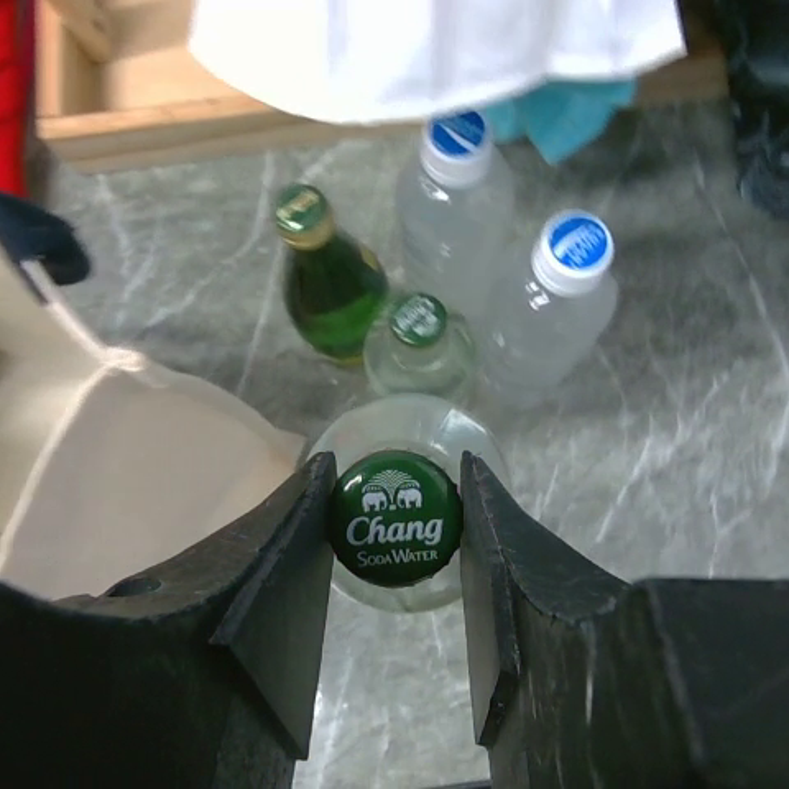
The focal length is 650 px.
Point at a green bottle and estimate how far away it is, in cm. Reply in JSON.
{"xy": [336, 286], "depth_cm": 34.8}
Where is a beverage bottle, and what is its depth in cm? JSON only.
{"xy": [556, 295], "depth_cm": 28.7}
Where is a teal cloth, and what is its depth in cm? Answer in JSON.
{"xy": [559, 115], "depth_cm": 26.5}
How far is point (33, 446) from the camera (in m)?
0.466
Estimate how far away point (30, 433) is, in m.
0.468
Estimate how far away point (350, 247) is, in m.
0.348
